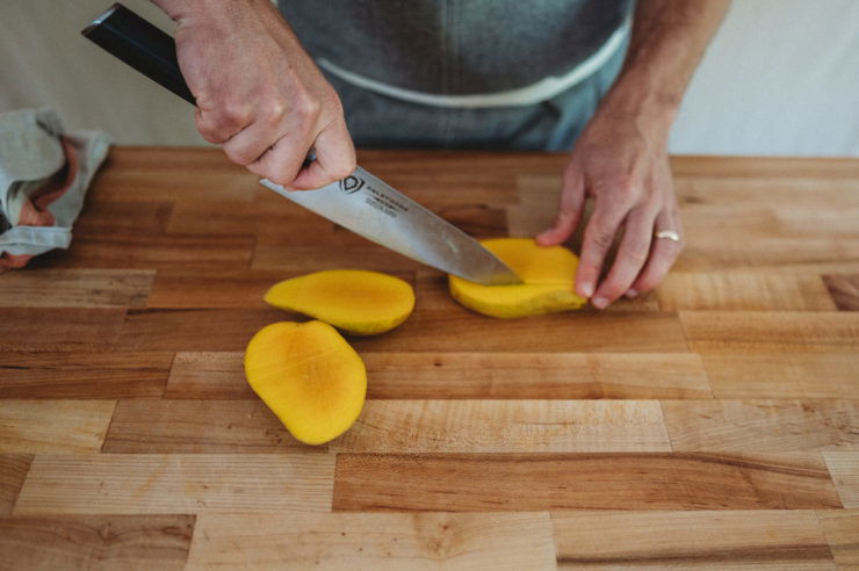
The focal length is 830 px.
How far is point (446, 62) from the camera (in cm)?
76.2
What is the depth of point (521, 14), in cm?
73.2
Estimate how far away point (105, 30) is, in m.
0.523
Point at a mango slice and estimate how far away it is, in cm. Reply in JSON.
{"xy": [347, 300], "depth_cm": 61.9}
